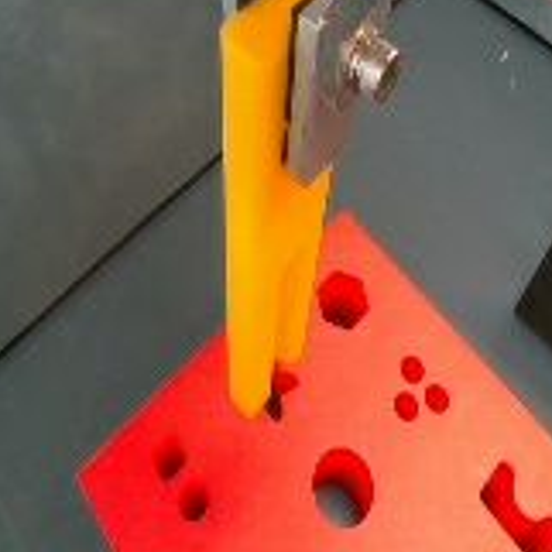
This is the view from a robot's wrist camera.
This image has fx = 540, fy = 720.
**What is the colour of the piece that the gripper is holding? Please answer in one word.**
Yellow

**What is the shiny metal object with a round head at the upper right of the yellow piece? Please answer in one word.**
Screw

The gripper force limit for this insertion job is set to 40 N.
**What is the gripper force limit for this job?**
The gripper force limit for this job is 40 N.

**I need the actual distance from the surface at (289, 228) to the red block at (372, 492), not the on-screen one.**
19.4 cm

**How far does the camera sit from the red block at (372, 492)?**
32.8 cm

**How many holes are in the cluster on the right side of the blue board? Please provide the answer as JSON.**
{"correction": "The board is red, not blue.", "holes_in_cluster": 3}

